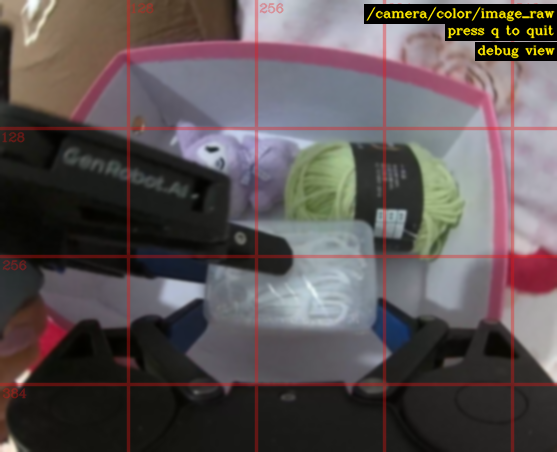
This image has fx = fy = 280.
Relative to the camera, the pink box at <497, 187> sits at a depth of 5 inches.
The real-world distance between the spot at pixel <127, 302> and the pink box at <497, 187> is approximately 11 inches.
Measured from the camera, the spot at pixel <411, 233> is 6 inches away.
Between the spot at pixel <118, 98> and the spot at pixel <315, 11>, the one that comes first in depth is the spot at pixel <315, 11>.
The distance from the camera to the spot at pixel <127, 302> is 9 inches.
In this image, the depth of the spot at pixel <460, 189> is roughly 7 inches.
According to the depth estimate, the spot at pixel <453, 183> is 6 inches from the camera.
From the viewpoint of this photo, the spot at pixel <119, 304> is 9 inches away.
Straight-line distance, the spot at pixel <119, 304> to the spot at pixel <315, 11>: 11 inches.
